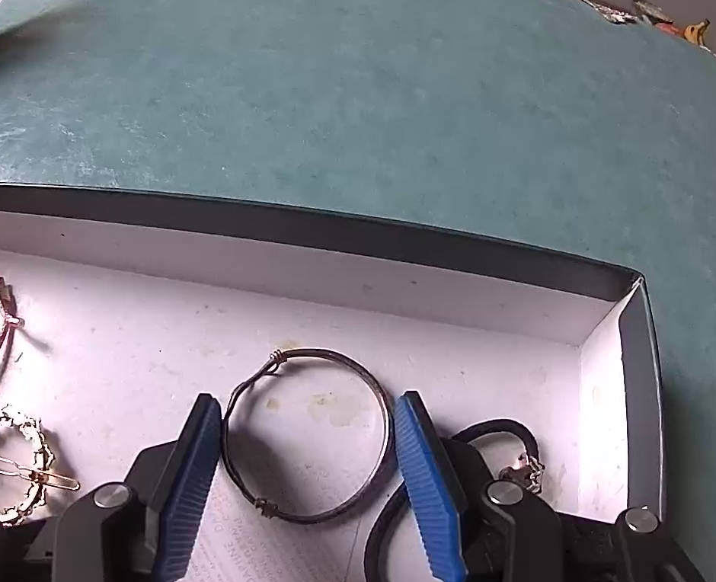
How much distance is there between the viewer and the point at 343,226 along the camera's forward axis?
12.0cm

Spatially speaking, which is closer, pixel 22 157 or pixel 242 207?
pixel 242 207

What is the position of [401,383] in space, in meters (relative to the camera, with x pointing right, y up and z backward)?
(0.013, -0.027, -0.136)

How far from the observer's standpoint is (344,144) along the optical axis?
19.5 cm

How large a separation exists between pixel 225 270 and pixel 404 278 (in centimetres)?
5.5

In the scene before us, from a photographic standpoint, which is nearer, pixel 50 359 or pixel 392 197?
pixel 50 359

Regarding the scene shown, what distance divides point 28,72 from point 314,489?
0.315 m

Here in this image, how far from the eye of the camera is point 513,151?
0.200 m

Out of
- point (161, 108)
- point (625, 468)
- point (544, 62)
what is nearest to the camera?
point (625, 468)

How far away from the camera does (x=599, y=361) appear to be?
13.0 centimetres

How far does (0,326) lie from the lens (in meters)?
0.136

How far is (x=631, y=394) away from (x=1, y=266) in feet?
0.730

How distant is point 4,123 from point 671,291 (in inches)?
13.93

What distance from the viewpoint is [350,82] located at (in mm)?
221

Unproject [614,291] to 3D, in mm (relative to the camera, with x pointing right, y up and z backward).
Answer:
(74, 0, -120)

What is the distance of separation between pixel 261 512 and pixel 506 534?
0.068 m

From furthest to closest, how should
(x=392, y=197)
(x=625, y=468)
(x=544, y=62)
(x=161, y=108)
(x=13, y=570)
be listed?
1. (x=544, y=62)
2. (x=161, y=108)
3. (x=392, y=197)
4. (x=625, y=468)
5. (x=13, y=570)

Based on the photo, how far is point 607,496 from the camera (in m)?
0.104

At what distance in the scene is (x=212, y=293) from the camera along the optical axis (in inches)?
5.80

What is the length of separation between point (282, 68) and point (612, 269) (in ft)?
0.626

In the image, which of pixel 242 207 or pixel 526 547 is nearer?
pixel 526 547

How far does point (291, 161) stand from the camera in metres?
0.187

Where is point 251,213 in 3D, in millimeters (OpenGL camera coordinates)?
(-28, 21, -121)
